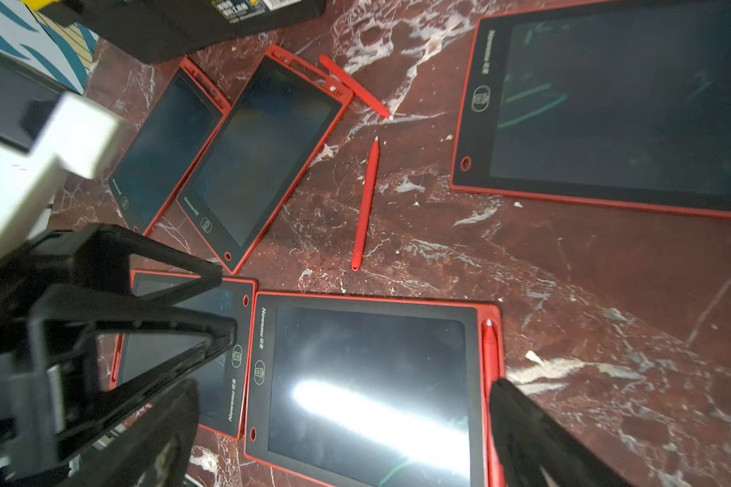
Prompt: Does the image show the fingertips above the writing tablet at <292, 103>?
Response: No.

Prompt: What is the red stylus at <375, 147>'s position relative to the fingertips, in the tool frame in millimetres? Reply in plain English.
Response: About 30 mm to the right, 28 mm up and 215 mm forward.

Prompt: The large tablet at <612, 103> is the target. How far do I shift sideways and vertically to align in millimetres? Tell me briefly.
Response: Approximately 186 mm to the right and 69 mm up.

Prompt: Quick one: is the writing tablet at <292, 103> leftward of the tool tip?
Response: yes

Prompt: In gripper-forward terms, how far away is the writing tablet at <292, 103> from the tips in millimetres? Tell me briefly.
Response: 285 mm along the approach axis.

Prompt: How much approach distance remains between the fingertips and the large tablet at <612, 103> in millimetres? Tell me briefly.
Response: Close to 155 mm.

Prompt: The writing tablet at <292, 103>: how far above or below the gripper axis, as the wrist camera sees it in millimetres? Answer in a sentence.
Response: I'd say 57 mm up.

